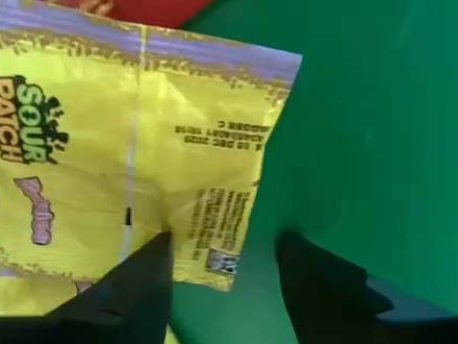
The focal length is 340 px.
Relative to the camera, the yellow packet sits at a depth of 8.7 cm.
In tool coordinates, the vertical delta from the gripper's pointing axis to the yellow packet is 3.5 cm up.
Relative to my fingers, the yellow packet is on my left.
